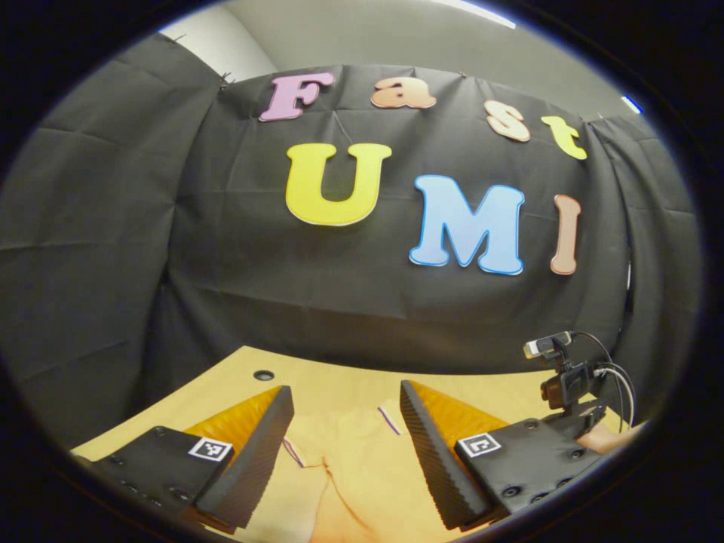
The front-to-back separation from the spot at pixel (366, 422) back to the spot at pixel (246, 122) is 36.2 cm.
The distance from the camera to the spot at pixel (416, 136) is 72.9 cm.
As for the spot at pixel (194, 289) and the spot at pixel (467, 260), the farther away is the spot at pixel (194, 289).
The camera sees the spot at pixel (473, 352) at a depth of 69.7 cm.
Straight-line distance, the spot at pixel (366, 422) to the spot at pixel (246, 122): 132.0 cm.
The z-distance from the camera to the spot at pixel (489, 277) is 68.4 cm.
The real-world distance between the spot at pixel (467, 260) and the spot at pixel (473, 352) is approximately 34.2 cm.
